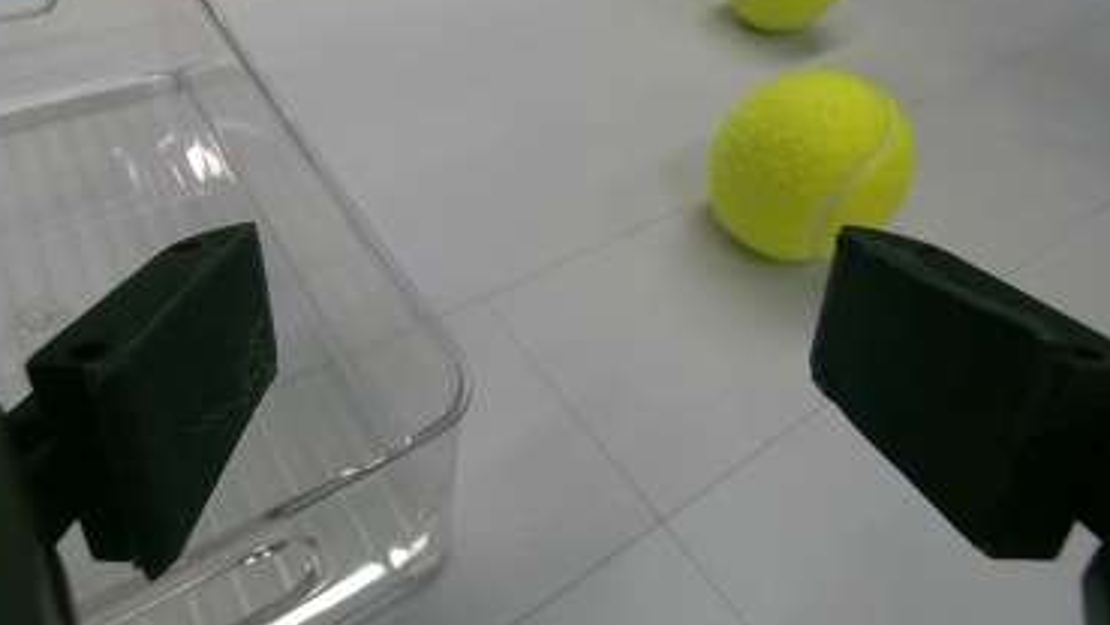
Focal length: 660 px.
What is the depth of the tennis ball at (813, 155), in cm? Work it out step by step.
True size ~ 6.0 cm
Endpoints: (813, 73), (813, 256)
Size in the image = 256 - 73 = 183 px
Depth = focal length * true size / size in the image = 660 * 6.0 / 183 = 21.6 cm
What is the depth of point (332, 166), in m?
0.259
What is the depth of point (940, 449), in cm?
7.7
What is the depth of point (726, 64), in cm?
33.9
